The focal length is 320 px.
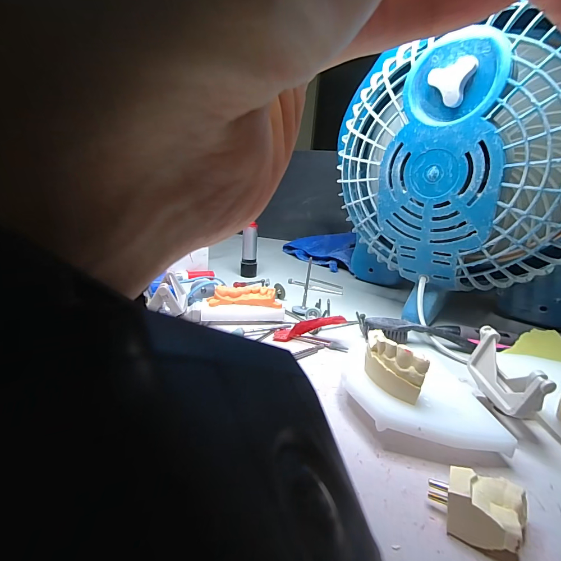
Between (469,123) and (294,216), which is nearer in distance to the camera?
(469,123)

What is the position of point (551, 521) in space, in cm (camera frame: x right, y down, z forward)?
(9.3, 8.3, 11.0)

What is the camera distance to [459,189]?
0.202 metres

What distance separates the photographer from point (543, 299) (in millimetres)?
270

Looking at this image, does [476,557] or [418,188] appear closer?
[476,557]

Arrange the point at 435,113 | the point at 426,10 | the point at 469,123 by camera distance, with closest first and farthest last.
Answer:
the point at 426,10 → the point at 469,123 → the point at 435,113

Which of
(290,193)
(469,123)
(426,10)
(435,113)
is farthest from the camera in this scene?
(290,193)

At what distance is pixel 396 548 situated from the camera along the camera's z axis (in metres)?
0.099

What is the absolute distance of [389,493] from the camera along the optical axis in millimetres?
116

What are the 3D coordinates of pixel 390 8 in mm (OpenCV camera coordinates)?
(29, -72, 84)

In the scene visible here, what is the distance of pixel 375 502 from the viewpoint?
112mm

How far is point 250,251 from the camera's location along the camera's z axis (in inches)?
14.23

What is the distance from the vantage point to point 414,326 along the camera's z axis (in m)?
0.225

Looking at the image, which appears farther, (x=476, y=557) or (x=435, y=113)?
(x=435, y=113)

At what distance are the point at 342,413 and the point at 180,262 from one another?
0.236 meters

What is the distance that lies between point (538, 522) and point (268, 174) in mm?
145

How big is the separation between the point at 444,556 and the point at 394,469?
3.1 cm

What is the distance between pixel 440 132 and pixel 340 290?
17.9 centimetres

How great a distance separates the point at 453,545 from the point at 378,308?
0.208m

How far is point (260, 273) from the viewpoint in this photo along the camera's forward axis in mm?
383

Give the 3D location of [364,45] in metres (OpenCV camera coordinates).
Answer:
(0.023, -0.065, 0.088)

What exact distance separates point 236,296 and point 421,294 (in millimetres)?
143

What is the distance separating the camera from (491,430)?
5.27 inches
